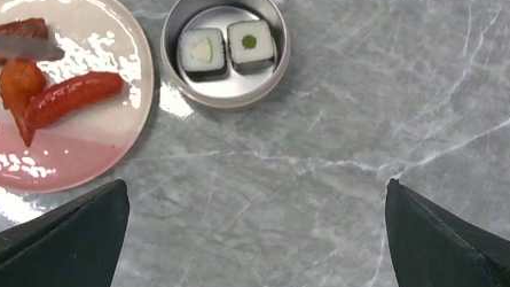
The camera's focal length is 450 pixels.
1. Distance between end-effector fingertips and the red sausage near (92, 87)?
30.7 centimetres in a straight line.
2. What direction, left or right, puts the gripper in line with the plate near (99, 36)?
Left, no doubt.
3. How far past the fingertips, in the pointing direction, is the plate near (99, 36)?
Roughly 27.2 centimetres ahead of the tips.
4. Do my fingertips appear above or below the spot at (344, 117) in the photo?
The fingertips appear below the spot at (344, 117) in the photo.
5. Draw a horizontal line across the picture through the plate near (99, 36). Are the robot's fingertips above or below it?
The robot's fingertips appear below the plate near (99, 36) in the picture.
